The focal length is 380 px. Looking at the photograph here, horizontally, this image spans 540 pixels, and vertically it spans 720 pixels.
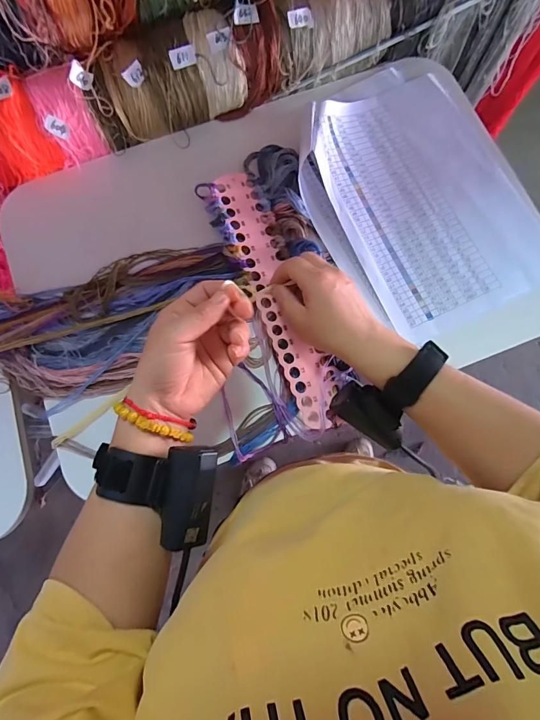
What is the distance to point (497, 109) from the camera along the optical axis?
63.5 cm

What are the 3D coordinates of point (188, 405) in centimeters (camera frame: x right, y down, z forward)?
(-6.5, 3.6, 30.4)

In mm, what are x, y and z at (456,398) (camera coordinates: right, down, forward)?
(150, 30, 318)

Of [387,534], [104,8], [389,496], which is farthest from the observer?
[104,8]

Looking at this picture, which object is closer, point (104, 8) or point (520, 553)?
point (520, 553)

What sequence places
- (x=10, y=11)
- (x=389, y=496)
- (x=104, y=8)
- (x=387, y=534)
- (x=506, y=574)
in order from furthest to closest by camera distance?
(x=104, y=8)
(x=10, y=11)
(x=389, y=496)
(x=387, y=534)
(x=506, y=574)

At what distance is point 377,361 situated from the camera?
0.34m

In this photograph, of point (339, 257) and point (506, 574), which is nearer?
point (506, 574)

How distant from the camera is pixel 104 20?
0.36m

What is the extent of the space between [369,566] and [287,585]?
1.83 inches

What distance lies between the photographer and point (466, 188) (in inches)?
17.75

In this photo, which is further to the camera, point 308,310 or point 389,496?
point 308,310

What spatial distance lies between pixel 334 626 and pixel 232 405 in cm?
22.5

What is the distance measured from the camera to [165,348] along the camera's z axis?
0.28 meters

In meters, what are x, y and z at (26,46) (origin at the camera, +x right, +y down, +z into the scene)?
(-0.243, -0.312, 0.354)

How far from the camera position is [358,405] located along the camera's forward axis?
1.156ft

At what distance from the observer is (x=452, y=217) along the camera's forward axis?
44.4 centimetres

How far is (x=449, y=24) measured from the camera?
1.540 ft

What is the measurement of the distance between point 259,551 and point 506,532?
0.444 ft

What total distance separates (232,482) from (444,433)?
1016 mm

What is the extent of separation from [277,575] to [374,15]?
55.8 centimetres

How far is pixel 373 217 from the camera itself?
0.44 m

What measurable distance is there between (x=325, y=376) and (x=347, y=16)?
0.40 metres
